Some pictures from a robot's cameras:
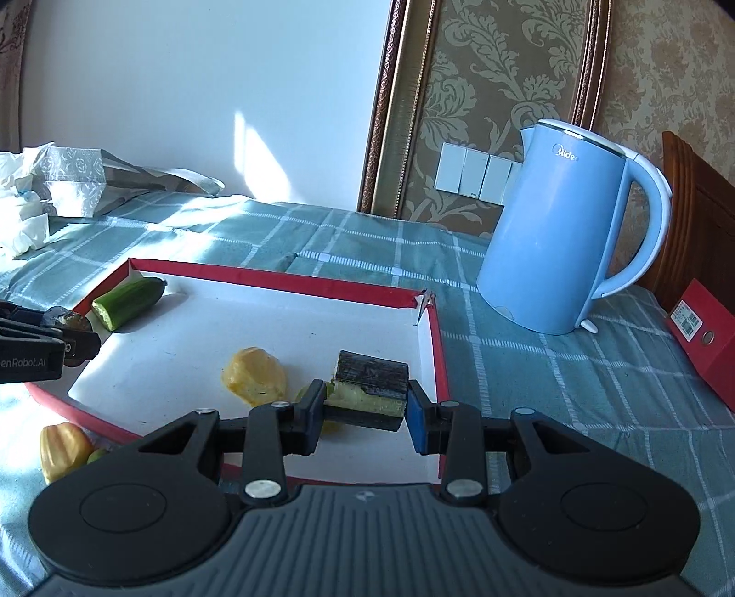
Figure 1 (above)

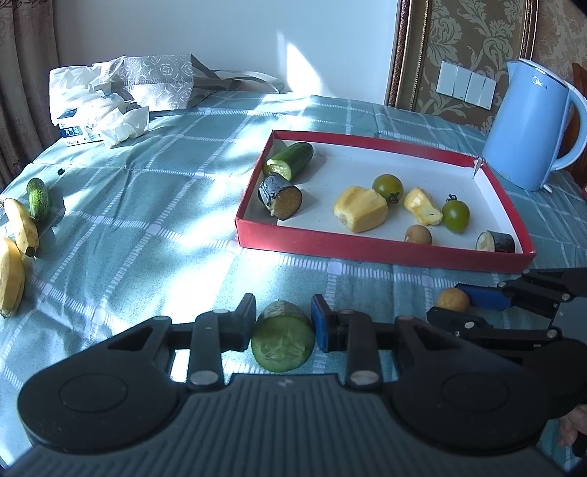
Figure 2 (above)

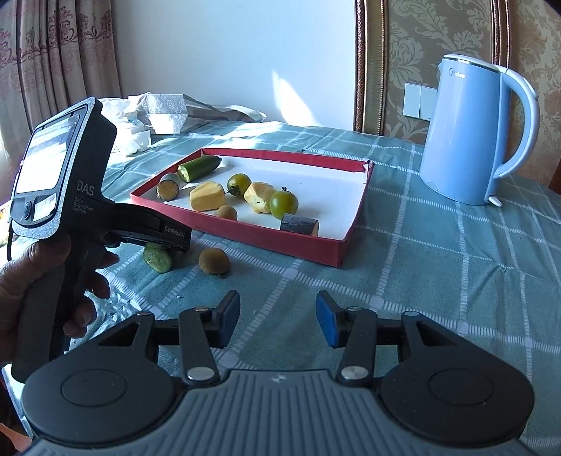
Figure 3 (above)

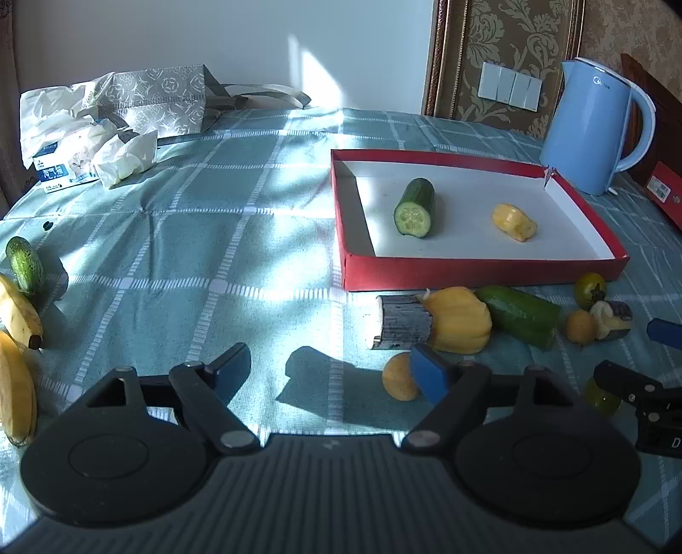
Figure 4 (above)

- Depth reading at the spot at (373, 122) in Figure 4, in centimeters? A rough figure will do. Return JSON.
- {"answer_cm": 52}
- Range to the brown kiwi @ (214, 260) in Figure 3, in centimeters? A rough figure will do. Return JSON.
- {"answer_cm": 25}
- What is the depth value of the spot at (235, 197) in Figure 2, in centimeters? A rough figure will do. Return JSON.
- {"answer_cm": 30}
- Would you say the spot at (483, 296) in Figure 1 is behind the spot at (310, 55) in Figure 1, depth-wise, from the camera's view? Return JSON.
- {"answer": false}
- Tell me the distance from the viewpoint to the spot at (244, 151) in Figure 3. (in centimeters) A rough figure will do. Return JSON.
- {"answer_cm": 45}
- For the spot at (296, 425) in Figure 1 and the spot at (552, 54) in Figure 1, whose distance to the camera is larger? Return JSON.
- {"answer": "spot at (552, 54) in Figure 1"}
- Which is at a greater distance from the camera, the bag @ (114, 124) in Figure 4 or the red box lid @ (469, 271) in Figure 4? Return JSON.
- {"answer": "bag"}
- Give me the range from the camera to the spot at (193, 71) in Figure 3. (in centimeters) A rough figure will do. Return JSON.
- {"answer_cm": 89}
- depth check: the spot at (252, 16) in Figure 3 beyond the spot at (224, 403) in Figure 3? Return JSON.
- {"answer": true}
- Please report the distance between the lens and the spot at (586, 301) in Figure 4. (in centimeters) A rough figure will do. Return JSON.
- {"answer_cm": 21}
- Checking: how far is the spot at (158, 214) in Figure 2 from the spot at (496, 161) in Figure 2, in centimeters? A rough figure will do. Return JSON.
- {"answer_cm": 56}
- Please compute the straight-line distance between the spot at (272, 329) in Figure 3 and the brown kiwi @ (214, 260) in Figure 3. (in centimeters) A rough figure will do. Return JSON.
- {"answer_cm": 9}
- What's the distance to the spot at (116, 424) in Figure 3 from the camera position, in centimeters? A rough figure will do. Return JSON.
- {"answer_cm": 3}
